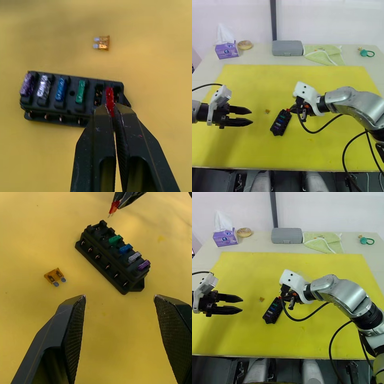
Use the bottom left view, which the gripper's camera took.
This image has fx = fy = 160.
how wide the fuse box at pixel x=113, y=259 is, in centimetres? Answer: Around 5.1 centimetres.
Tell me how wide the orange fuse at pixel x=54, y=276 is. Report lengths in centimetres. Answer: Around 1.9 centimetres.
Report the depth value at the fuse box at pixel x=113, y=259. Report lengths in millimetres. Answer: Around 191 millimetres.
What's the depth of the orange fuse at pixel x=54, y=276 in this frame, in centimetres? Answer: Around 18.0 centimetres.
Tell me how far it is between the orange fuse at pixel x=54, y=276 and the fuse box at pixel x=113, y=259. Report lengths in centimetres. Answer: Around 7.2 centimetres.
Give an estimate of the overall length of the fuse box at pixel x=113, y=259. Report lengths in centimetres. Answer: Around 10.8 centimetres.
